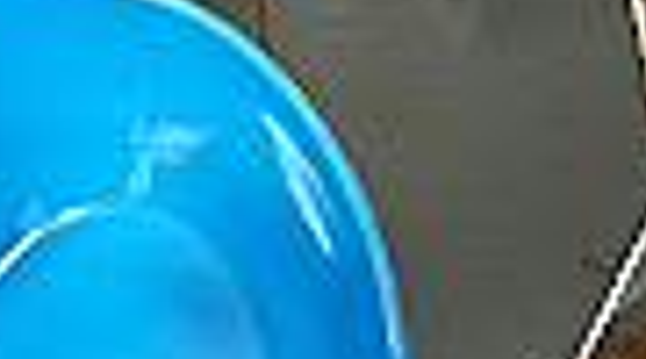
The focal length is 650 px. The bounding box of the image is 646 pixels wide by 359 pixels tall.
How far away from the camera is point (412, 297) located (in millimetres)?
403

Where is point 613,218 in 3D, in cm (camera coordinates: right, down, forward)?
(16.1, 2.2, 38.1)

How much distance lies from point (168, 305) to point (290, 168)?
0.059m

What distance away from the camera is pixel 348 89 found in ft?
1.421

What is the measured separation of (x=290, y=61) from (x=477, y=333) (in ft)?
0.701

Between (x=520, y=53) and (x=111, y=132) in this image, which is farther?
(x=520, y=53)

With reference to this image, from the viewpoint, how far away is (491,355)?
38.6 cm

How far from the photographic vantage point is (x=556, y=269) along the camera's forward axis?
38.4 centimetres

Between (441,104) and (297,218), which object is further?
(441,104)

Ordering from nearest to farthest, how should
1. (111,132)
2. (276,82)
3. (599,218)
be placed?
(276,82)
(111,132)
(599,218)

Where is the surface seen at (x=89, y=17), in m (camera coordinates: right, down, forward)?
(-0.050, -0.035, 0.135)

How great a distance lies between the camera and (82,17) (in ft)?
0.443

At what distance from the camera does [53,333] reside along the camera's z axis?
0.545 feet

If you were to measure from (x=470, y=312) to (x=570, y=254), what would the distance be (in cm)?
6.5

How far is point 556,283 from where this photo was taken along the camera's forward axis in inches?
15.06

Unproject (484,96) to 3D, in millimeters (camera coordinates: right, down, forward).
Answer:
(98, -51, 409)

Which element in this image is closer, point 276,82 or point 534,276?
point 276,82

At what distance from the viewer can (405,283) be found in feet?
1.332

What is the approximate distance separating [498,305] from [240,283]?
10.25 inches

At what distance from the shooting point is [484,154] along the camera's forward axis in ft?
1.326

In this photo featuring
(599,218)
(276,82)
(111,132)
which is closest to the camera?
(276,82)

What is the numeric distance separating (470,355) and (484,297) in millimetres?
34

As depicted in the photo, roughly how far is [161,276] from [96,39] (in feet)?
0.207
